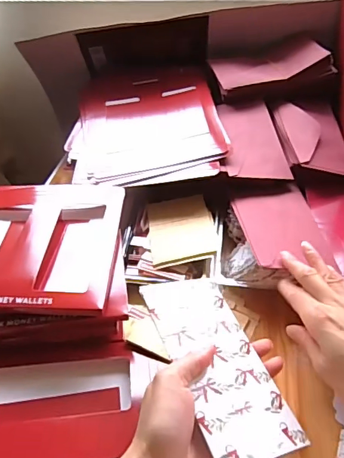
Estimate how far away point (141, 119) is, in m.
0.712
